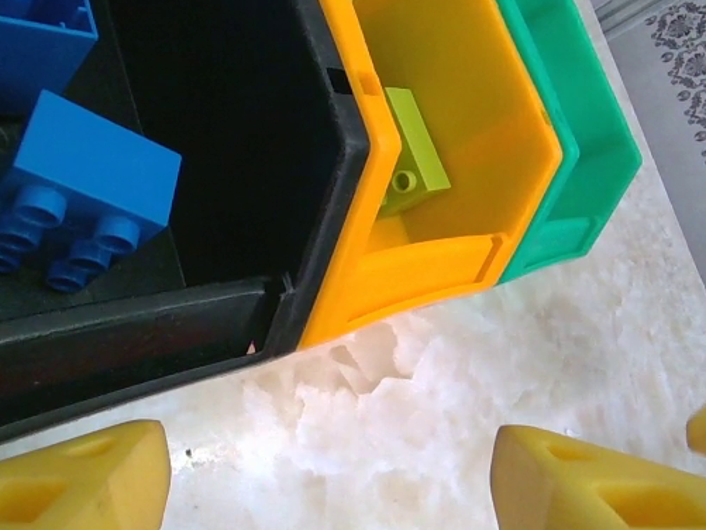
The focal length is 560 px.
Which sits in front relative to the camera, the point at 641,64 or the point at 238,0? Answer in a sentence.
Depth-wise, of the point at 641,64 and the point at 238,0, the nearer is the point at 238,0.

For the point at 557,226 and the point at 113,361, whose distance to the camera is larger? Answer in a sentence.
In this photo, of the point at 557,226 and the point at 113,361, the more distant one is the point at 557,226.

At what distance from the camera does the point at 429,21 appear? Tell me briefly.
The depth of the point at 429,21 is 24.0 cm.

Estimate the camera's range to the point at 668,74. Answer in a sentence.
From the viewpoint of this photo, the point at 668,74 is 75.7 cm away.

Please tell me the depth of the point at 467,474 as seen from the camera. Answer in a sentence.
The point at 467,474 appears at a camera distance of 24.6 cm.

